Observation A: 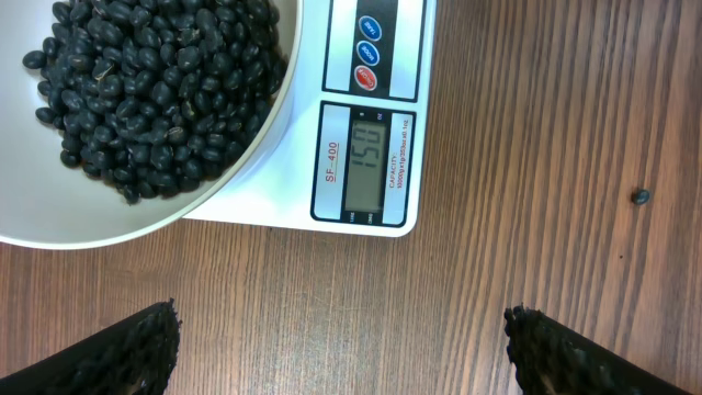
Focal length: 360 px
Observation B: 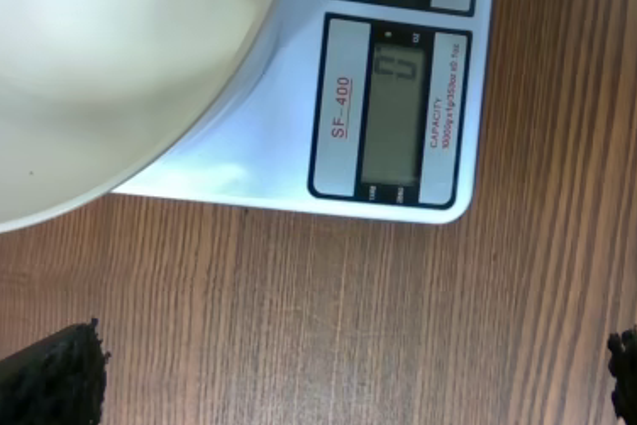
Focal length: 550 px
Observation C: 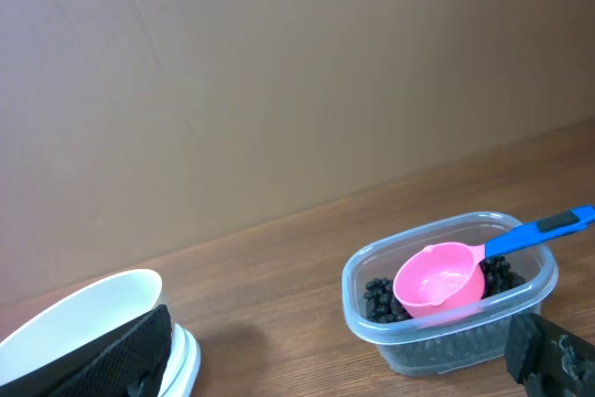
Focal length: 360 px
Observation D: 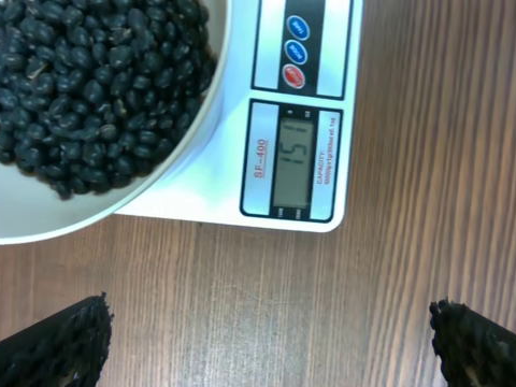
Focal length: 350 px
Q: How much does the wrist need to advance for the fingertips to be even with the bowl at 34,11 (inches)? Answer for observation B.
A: 4.6 in
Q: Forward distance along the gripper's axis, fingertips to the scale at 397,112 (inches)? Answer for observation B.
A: 4.8 in
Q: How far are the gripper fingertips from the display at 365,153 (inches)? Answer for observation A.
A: 4.9 in
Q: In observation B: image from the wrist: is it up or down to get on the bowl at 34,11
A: up
